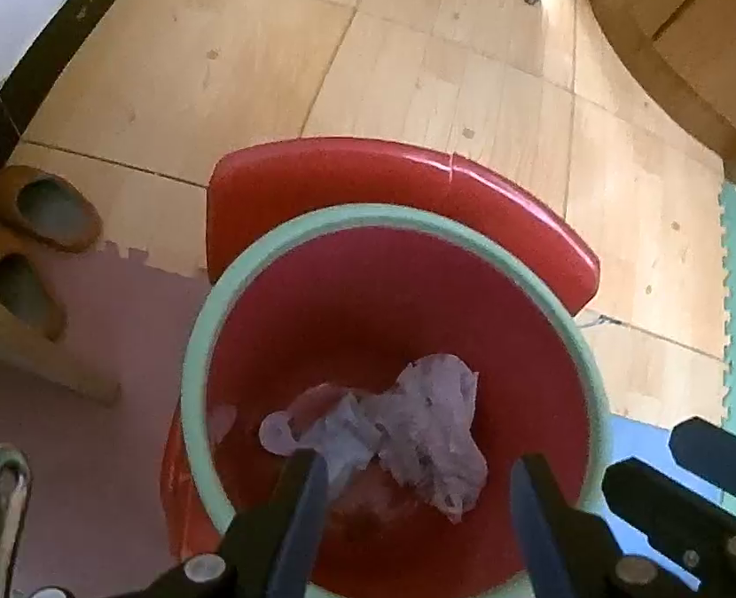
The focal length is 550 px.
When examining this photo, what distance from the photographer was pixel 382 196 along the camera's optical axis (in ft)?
1.064

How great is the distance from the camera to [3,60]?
0.624 meters

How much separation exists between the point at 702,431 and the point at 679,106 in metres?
1.195

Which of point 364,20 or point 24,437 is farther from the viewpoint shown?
point 364,20

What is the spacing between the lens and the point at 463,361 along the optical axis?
40.9cm

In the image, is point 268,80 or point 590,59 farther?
point 590,59

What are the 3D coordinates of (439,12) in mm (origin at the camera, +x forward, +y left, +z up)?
(1011, -137, 598)

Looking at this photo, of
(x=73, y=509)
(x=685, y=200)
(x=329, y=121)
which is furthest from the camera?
(x=685, y=200)

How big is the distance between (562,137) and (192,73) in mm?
697

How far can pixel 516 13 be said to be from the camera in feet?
3.491

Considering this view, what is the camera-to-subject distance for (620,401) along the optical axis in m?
0.827

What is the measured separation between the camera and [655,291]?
0.915m

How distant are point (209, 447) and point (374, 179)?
0.177m

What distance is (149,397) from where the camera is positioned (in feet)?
2.251

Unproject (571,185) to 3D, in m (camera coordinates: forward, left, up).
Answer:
(0.942, -0.374, 0.214)

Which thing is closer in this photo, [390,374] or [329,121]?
[390,374]

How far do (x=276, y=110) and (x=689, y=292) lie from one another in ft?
2.771

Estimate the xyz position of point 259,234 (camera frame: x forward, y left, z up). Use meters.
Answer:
(0.338, 0.069, 0.041)

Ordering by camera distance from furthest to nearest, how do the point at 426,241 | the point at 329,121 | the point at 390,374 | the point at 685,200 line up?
the point at 685,200
the point at 329,121
the point at 390,374
the point at 426,241

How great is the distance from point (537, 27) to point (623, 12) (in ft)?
0.698

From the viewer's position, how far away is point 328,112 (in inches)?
34.51

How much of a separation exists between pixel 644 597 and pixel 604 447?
0.235 metres

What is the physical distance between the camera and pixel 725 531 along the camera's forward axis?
0.274 ft
